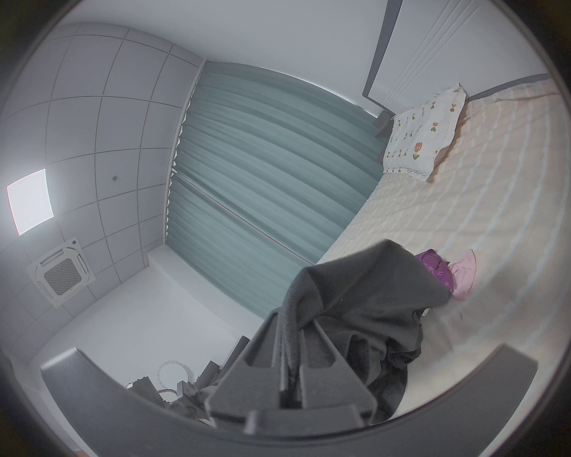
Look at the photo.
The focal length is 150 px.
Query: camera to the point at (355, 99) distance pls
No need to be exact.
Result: ~102 cm
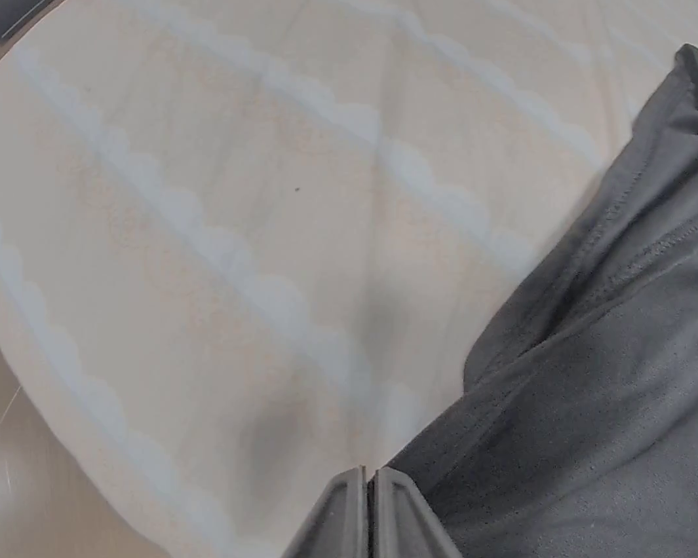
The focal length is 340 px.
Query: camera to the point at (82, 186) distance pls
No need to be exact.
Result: ~13 cm
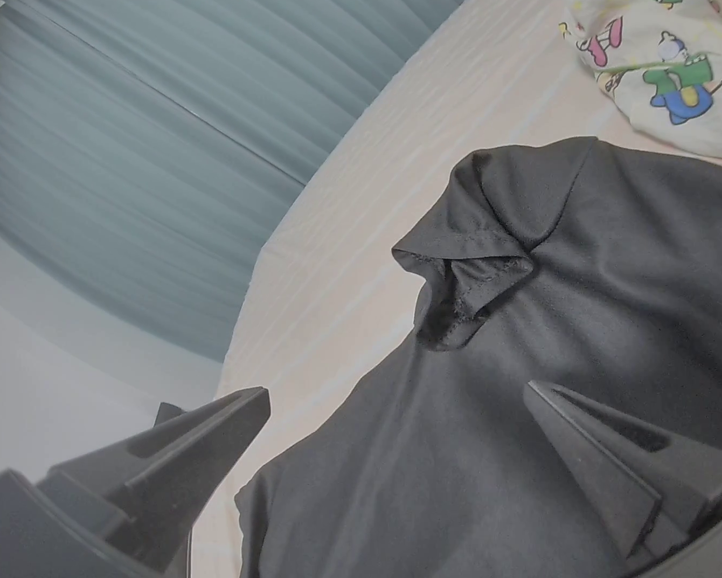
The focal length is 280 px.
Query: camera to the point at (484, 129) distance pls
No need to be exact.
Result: ~25 cm
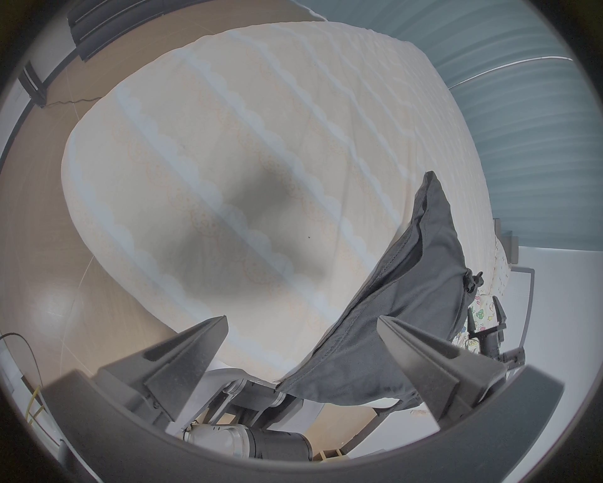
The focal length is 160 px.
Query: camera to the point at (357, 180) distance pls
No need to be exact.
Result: ~17 cm
